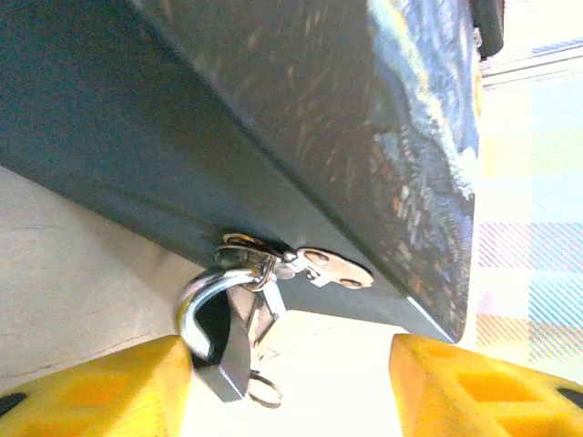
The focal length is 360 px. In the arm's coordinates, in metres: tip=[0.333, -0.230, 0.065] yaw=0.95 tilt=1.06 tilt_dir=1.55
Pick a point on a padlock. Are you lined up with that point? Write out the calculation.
Padlock: at (211, 327)
Where the gripper would land if lowered straight down: (228, 342)
Gap right in the picture ≈ -0.005 m
Gap up in the picture ≈ 0.006 m
Picture right, in the arm's axes = (cos(yaw), sin(yaw)) = (cos(0.95), sin(0.95)) = (0.582, 0.813)
Picture up, in the arm's axes = (-sin(yaw), cos(yaw)) = (-0.813, 0.582)
Move = gap right × picture right + gap up × picture up = -0.005 × (0.582, 0.813) + 0.006 × (-0.813, 0.582) = (-0.008, -0.001) m
Goal = tip + move = (0.333, -0.230) + (-0.008, -0.001) = (0.325, -0.231) m
Distance to move = √((-0.008)² + (-0.001)²) = 0.008 m
Lined up (within 0.02 m)? 0.008 < 0.02, so yes
